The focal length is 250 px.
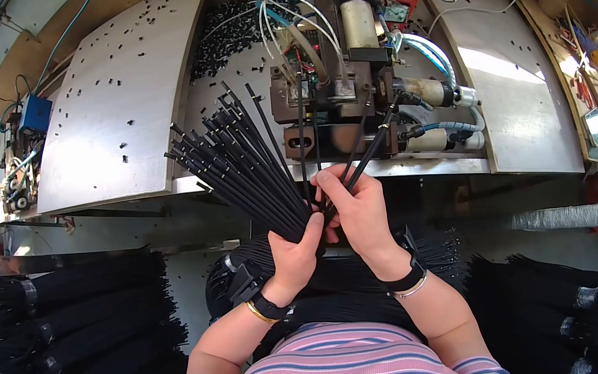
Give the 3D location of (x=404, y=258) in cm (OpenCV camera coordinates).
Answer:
(12.9, 8.6, 26.9)

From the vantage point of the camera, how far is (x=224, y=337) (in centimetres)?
30.5

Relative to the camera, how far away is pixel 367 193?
0.885 ft

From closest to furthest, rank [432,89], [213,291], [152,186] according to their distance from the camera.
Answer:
[432,89]
[152,186]
[213,291]

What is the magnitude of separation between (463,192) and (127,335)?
1.37 meters

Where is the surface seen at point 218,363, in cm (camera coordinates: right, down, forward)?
(-12.4, 25.8, 28.0)

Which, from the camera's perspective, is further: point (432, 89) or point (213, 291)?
point (213, 291)

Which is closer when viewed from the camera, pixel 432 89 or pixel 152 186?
pixel 432 89

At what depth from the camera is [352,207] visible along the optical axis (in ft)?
0.85

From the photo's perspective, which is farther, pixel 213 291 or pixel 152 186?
pixel 213 291

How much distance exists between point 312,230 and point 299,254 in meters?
0.03

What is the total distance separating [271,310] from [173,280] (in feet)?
3.24

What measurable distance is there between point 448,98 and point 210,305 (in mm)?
679

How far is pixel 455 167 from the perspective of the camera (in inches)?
12.60

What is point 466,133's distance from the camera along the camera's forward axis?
249mm

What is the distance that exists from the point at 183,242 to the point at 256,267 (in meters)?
0.88

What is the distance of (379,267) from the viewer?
27.3 cm

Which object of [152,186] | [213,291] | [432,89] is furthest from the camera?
[213,291]

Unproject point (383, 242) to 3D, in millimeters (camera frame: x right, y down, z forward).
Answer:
(97, 62, 263)

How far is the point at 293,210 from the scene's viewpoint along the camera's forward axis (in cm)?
27.3

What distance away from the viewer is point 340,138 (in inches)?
10.81

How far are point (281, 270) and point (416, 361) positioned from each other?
0.671 ft

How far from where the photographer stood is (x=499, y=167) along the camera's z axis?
0.967ft
